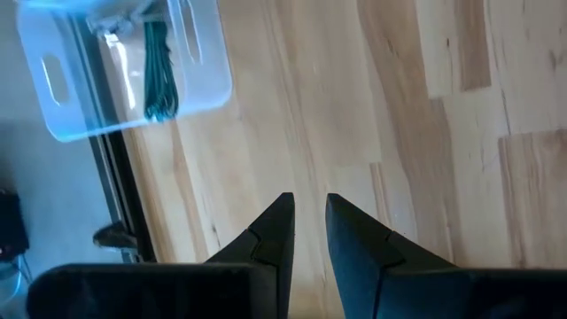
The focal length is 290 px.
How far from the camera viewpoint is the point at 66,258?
6.576 ft

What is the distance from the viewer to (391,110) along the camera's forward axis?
24.9 cm

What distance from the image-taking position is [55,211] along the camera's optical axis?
1.94 meters

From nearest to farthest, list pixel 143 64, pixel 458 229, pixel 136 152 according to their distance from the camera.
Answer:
pixel 458 229, pixel 143 64, pixel 136 152

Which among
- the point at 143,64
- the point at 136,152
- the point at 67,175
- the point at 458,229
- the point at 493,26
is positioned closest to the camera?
the point at 493,26

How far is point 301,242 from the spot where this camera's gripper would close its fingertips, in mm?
209

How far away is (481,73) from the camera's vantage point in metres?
0.22

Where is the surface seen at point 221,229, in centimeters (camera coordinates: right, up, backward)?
(-7.7, -8.2, -34.6)

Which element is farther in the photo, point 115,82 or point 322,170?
point 115,82

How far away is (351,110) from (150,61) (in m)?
0.19

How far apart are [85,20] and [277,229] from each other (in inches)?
15.42

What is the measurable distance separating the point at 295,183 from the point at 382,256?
236 mm

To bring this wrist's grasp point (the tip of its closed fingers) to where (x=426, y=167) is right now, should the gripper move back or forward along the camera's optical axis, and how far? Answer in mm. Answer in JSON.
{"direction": "forward", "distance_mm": 137}

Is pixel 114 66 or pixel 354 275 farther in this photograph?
pixel 114 66

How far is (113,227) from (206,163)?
18.4cm

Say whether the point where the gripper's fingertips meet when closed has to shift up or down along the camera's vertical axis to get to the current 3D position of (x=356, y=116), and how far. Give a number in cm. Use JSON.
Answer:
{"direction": "up", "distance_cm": 6.1}

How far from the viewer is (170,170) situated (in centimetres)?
35.9

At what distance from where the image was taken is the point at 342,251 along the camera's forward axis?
0.08 meters

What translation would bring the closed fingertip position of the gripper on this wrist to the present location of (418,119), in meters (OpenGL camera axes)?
(0.103, 0.055, -0.133)

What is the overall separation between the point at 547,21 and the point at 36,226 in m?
2.79

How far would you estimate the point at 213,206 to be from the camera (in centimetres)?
34.4

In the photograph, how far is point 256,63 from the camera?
289 mm

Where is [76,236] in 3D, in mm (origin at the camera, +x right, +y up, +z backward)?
(-1404, -497, -1908)

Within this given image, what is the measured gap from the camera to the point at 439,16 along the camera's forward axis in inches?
8.76

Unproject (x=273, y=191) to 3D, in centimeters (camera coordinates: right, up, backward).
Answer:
(-1.3, -3.2, -30.9)

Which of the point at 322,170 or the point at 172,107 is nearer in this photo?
the point at 172,107

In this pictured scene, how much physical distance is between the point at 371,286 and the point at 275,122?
0.24 m
